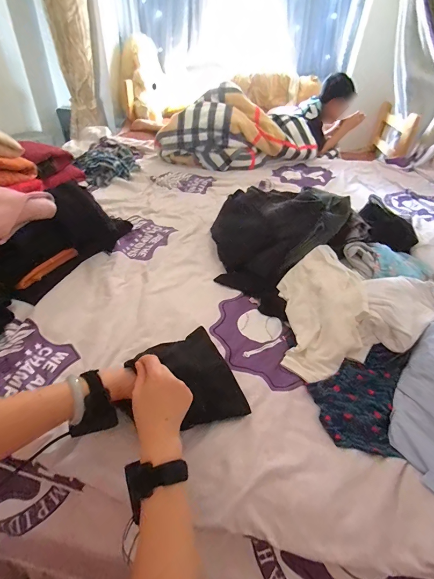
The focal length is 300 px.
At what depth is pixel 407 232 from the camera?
850 mm

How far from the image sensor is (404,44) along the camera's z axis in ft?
4.840

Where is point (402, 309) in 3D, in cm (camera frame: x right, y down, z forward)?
(37.8, 4.0, 60.8)

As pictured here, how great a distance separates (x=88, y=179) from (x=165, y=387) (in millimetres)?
1102

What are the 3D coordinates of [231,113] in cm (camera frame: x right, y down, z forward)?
(6.4, -79.0, 133.9)

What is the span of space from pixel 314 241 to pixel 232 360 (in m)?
0.370

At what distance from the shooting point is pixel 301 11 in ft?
6.553

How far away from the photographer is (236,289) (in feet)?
2.614

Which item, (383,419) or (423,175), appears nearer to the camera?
(383,419)

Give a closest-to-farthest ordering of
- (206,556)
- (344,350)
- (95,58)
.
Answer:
1. (206,556)
2. (344,350)
3. (95,58)

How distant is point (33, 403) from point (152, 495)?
0.188m

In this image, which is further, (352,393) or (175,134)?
(175,134)

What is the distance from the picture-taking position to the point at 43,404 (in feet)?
1.266

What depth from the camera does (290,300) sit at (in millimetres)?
713

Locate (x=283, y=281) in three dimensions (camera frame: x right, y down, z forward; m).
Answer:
(0.172, -0.021, 0.767)

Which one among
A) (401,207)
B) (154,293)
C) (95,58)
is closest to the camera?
(154,293)

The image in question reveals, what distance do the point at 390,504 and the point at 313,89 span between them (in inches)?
92.65

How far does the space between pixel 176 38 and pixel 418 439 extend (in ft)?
9.098

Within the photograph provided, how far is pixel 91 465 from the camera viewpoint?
44.9 cm

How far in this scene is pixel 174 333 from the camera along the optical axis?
2.139 feet

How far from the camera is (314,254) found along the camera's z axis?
74.0 cm

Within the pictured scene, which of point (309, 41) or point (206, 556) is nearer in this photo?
point (206, 556)

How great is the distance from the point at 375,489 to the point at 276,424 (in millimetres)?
162
